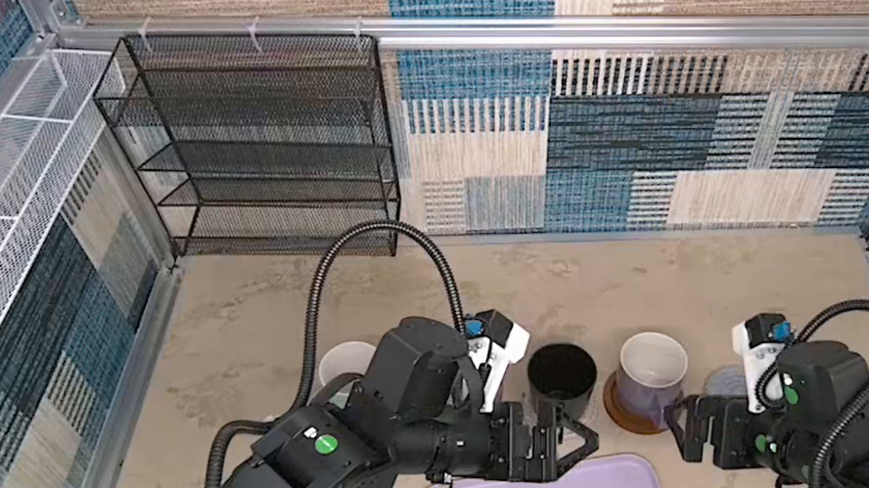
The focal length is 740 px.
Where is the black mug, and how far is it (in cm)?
(554, 364), 94.2 cm
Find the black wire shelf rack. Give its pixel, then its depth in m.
(245, 144), 1.114 m
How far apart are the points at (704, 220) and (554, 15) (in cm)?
46.7
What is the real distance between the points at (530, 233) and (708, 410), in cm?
62.3
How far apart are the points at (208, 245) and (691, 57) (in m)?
0.819
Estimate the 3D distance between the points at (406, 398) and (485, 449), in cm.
10.7
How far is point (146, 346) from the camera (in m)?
1.146
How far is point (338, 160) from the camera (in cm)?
114.9
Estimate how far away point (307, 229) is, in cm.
124.5
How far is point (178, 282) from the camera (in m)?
1.200
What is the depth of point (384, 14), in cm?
95.5
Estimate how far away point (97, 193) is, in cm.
107.3
